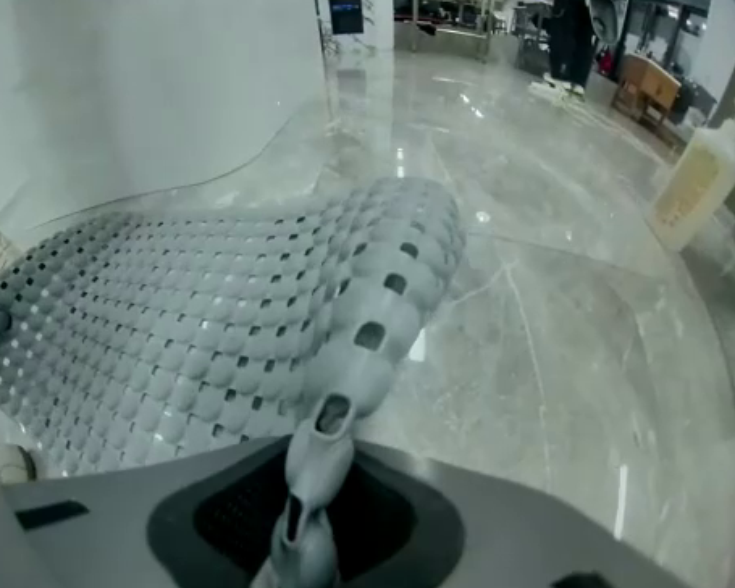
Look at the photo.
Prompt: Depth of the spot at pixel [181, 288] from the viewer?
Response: Close to 0.210m.

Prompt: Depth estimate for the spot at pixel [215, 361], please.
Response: It's 0.170m away.

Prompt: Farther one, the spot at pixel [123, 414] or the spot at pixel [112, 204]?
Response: That's the spot at pixel [112, 204].

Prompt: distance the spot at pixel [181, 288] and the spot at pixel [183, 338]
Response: Roughly 0.064m.

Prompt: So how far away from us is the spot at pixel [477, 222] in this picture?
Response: Roughly 0.279m from the viewpoint.

